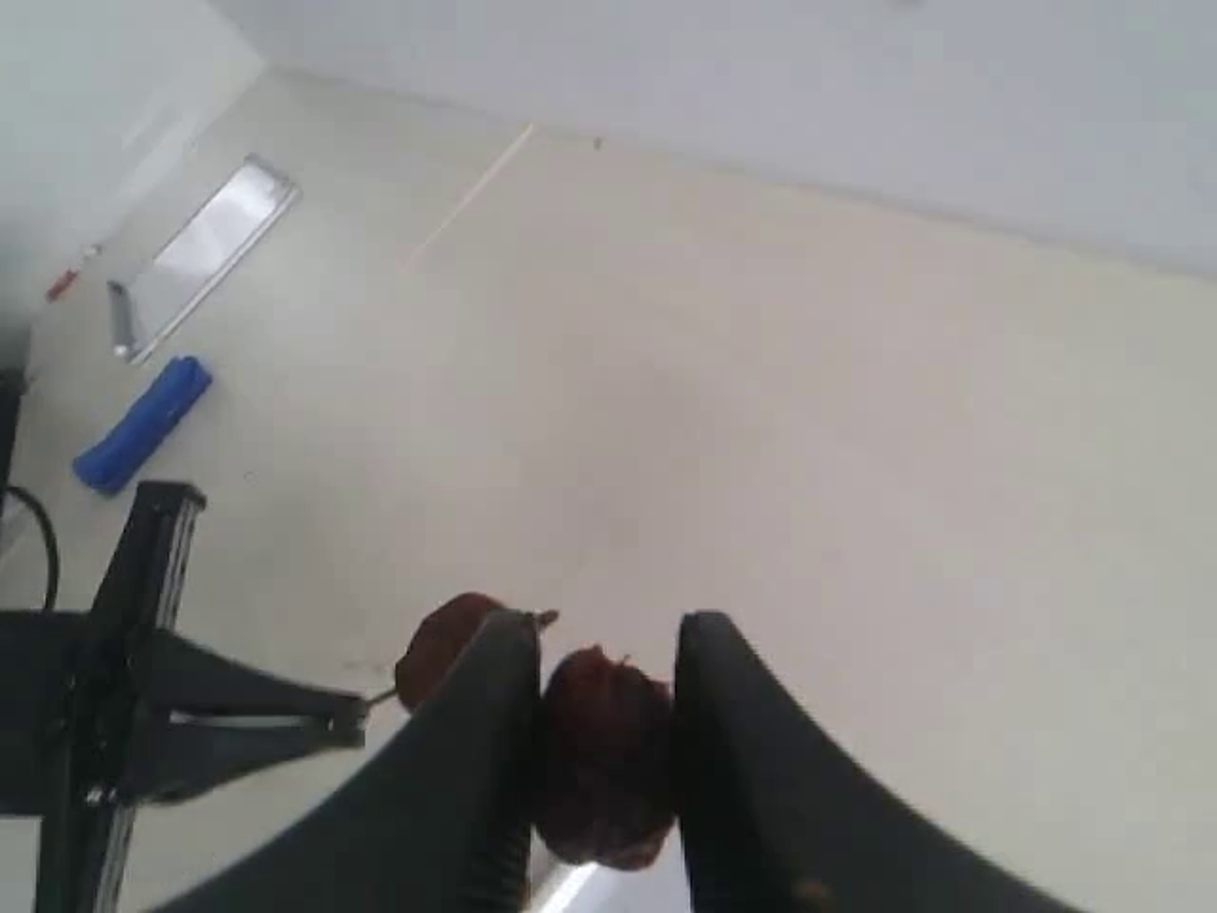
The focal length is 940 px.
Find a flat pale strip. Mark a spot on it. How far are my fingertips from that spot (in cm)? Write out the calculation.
Where the fingertips would meet: at (601, 668), depth: about 12.0 cm
Flat pale strip: at (200, 257), depth: about 122.6 cm
Forward = object depth - fingertip depth = 122.6 - 12.0 = 110.6 cm
Right of the fingertips: about -52.5 cm
Down from the fingertips: about -24.2 cm
Total distance = sqrt(forward^2 + right^2 + down^2) = sqrt(110.6^2 + (-52.5)^2 + (-24.2)^2) = 124.8 cm
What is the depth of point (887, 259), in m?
0.458
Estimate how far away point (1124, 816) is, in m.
0.262
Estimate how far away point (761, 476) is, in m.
0.409
